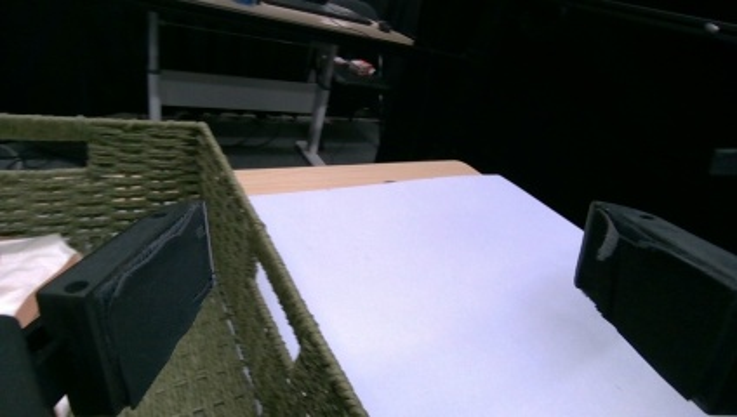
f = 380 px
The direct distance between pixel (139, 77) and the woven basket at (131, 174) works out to 1.841 m.
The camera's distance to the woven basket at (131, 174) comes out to 0.324 m.
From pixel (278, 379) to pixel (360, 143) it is 2.210 m.
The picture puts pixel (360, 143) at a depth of 2.370 m.
